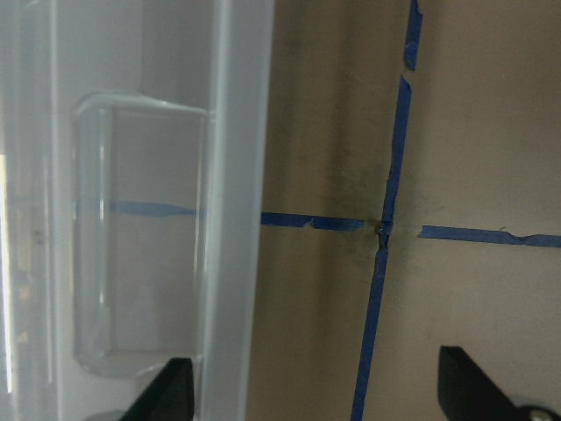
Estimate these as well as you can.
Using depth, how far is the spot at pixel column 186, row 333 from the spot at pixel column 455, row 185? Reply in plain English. Just about 23.9 centimeters.
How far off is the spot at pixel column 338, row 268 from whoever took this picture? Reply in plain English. It's roughly 31.7 centimeters from the lens.
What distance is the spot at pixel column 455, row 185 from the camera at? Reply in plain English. Maybe 31.3 centimeters.
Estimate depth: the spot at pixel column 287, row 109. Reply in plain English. It's about 29.2 centimeters away.
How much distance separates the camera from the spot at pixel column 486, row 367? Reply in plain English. Roughly 34.6 centimeters.
